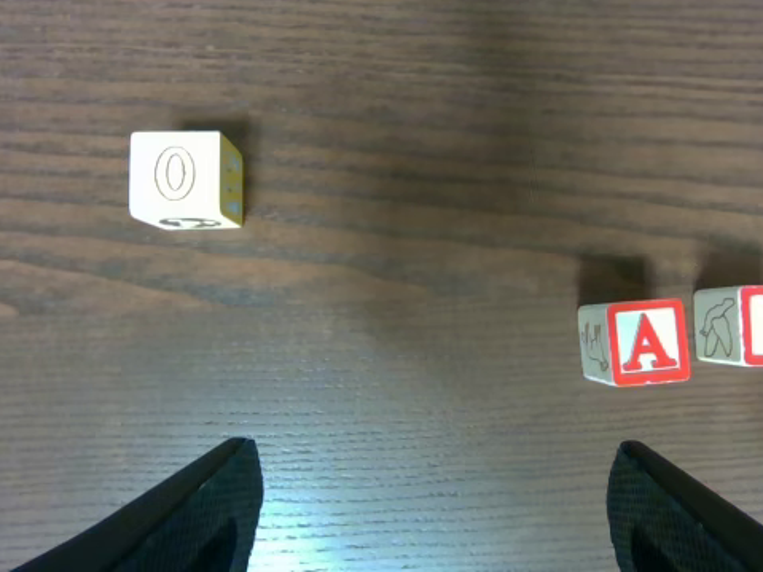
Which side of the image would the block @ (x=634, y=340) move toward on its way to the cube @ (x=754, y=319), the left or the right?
right
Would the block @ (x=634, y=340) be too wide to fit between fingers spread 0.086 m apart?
no
